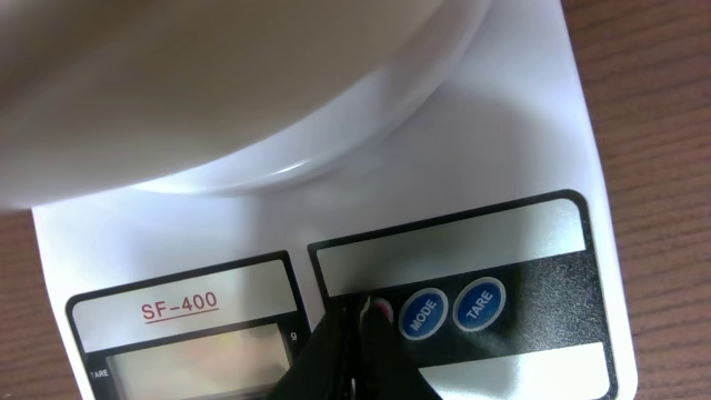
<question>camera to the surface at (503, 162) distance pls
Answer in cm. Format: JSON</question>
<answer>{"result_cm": 8.6}</answer>
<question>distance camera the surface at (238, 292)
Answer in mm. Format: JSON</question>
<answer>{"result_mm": 96}</answer>
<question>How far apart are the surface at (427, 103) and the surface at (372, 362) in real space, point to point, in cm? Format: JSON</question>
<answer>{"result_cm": 5.9}</answer>
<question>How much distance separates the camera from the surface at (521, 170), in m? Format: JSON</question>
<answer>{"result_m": 0.085}</answer>
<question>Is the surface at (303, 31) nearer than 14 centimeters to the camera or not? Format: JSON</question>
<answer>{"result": true}</answer>
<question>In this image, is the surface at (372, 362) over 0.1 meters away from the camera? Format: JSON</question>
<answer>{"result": false}</answer>
